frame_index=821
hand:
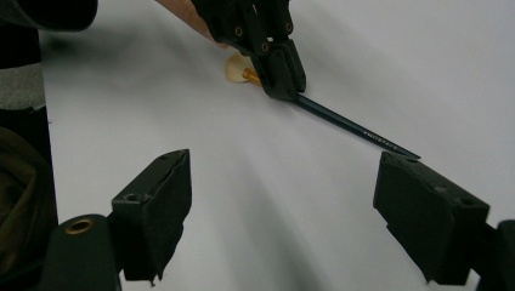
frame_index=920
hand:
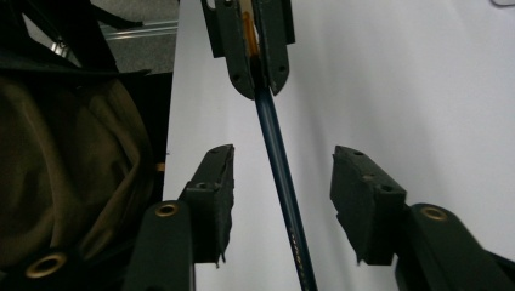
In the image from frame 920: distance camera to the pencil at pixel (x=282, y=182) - 4.0 inches
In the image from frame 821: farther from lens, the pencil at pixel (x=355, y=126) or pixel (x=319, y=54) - pixel (x=319, y=54)
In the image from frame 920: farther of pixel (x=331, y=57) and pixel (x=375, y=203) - pixel (x=331, y=57)
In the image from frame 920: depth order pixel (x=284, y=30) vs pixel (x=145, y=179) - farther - pixel (x=145, y=179)
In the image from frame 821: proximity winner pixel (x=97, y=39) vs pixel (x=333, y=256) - pixel (x=333, y=256)
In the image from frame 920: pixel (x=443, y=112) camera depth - 8.2 inches
